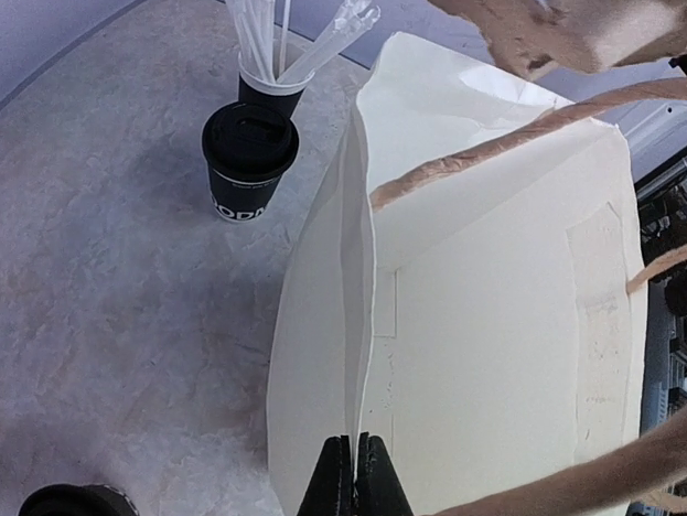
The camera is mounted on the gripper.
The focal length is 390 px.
* **depth at point (116, 286):** 13.7 inches.
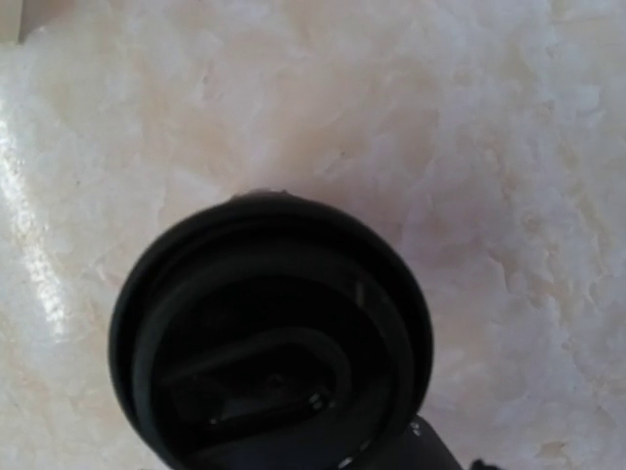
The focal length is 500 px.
* **depth at point (333, 456):** 5.0 inches.
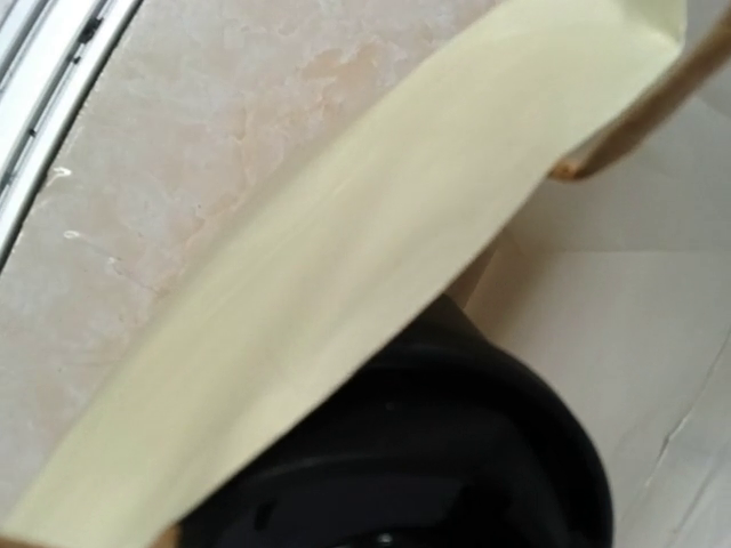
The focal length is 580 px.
* **depth at point (157, 112):** 12.1 inches.
